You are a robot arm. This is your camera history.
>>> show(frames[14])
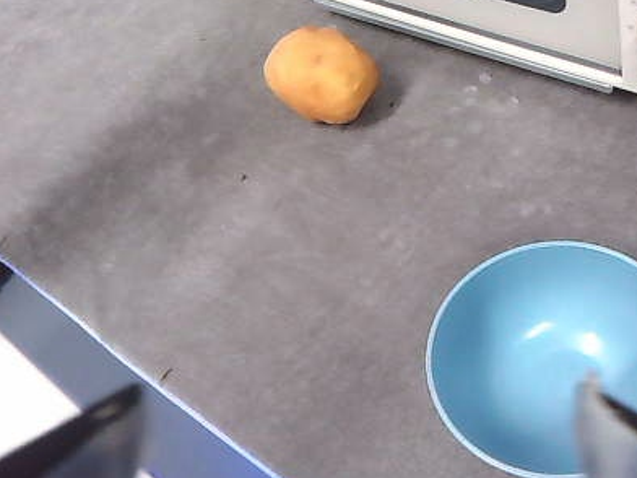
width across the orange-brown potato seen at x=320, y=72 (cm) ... 8
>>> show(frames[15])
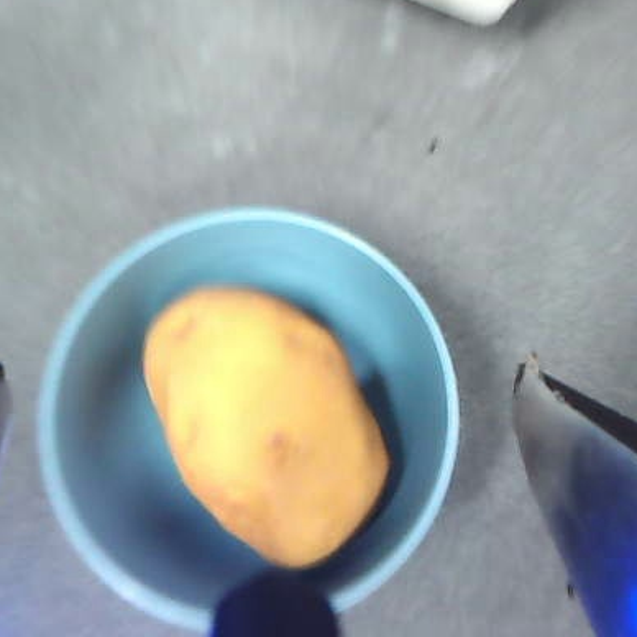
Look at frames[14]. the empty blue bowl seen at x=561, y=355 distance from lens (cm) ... 40
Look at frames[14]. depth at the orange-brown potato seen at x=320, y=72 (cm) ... 50
